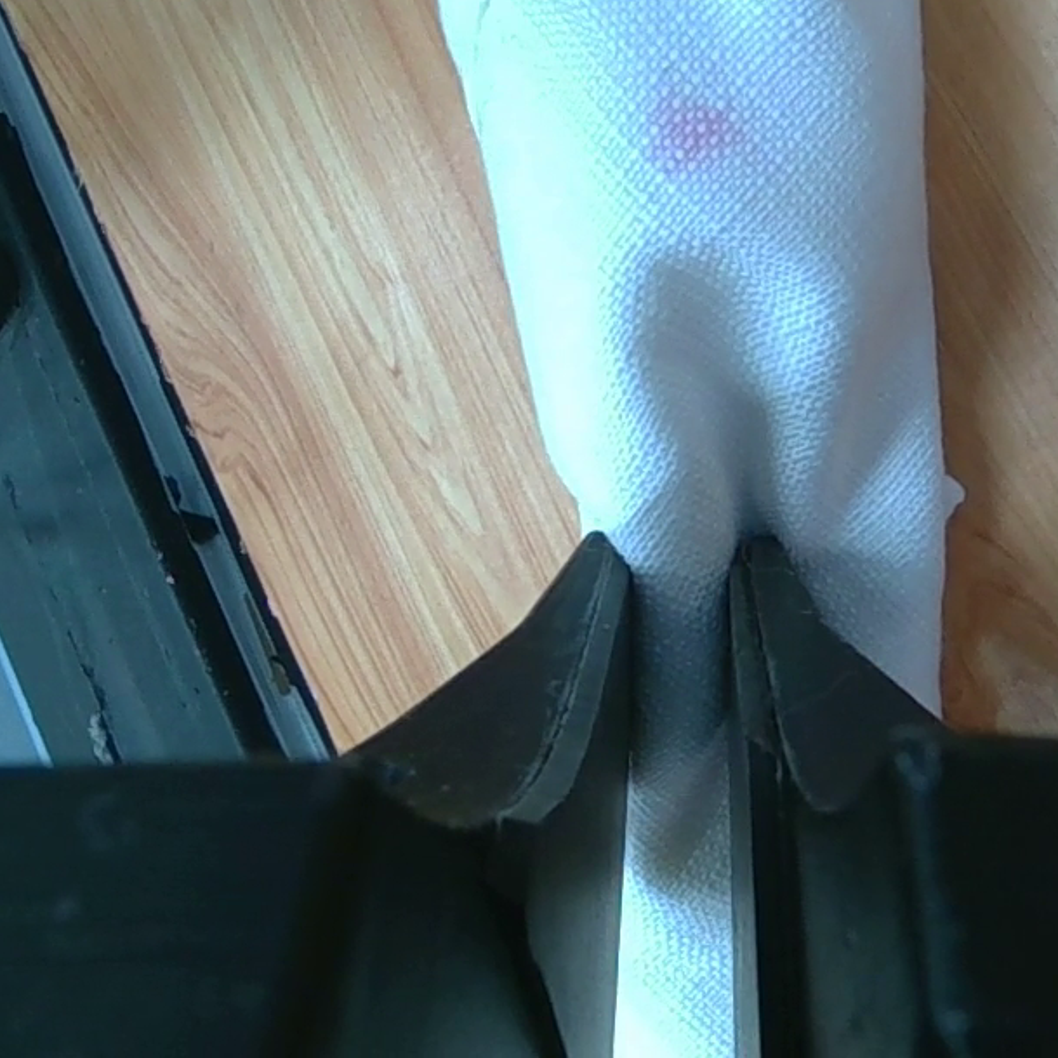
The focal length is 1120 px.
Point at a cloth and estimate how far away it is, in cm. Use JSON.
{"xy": [680, 18], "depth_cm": 11.4}
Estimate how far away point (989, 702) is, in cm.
15.0
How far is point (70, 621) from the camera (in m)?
0.33
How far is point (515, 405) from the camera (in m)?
0.20
